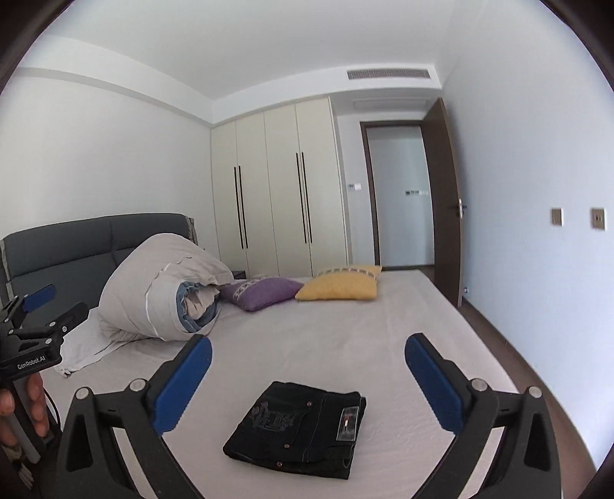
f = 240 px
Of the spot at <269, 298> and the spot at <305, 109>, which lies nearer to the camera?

The spot at <269, 298>.

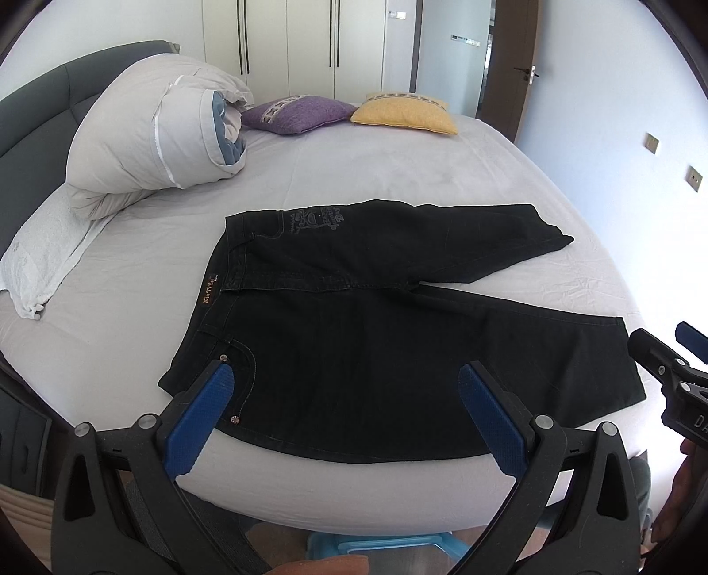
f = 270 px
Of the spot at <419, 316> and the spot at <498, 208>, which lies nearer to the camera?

The spot at <419, 316>.

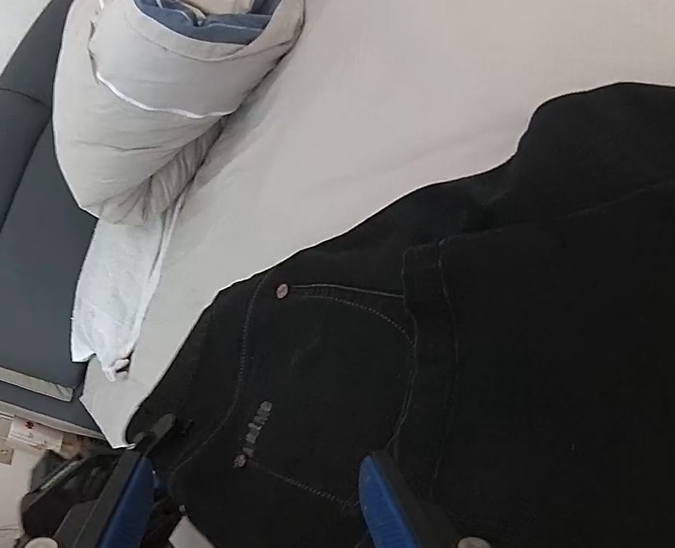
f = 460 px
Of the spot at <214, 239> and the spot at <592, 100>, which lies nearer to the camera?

The spot at <592, 100>.

